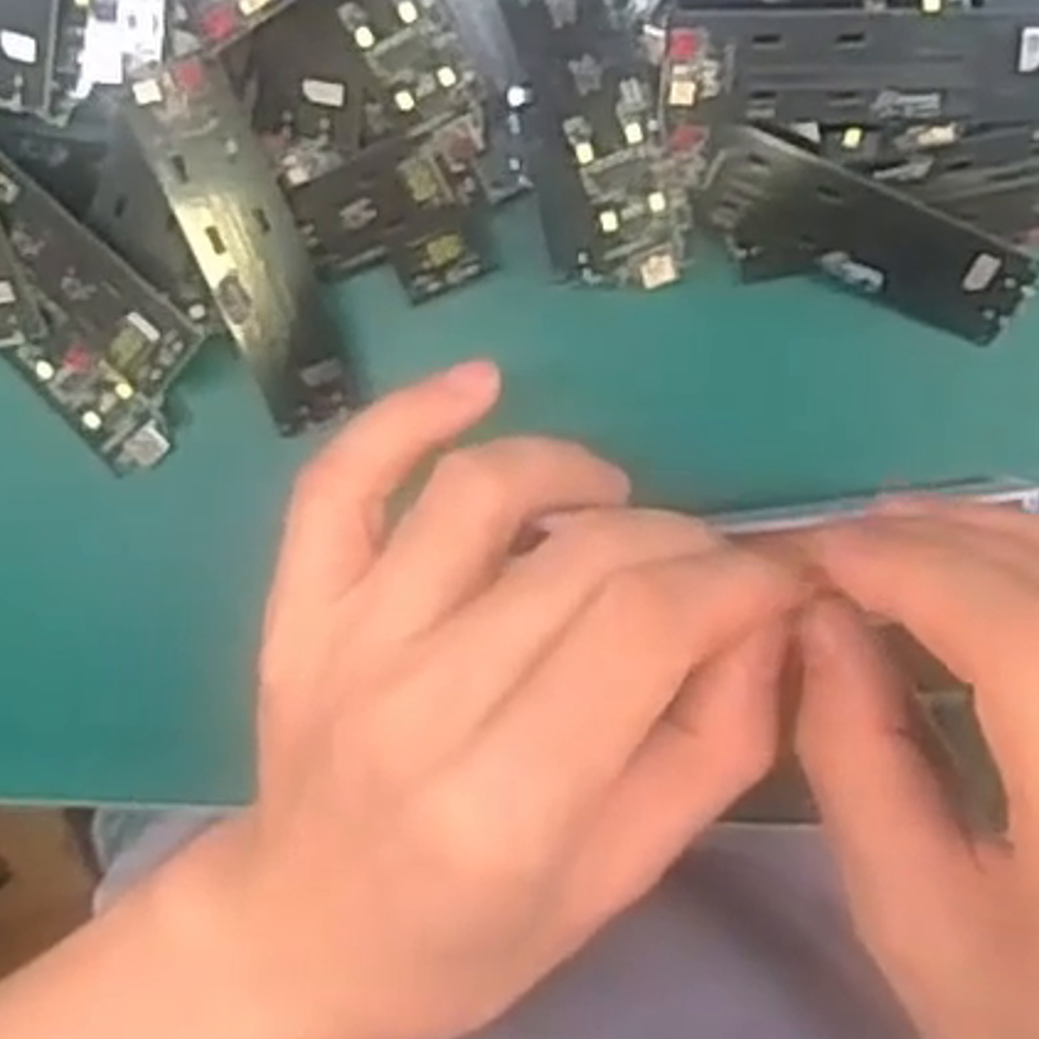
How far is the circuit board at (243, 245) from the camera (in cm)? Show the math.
Opposite edges: (163, 66), (324, 429)
Actual span ≈ 9.0 cm
Apparent span = sqrt((324 - 163)^2 + (429 - 66)^2) = 397 px
Focal length ≈ 1570 px
Depth = focal length * actual span / apparent span = 1570 * 9.0 / 397 = 35.6 cm
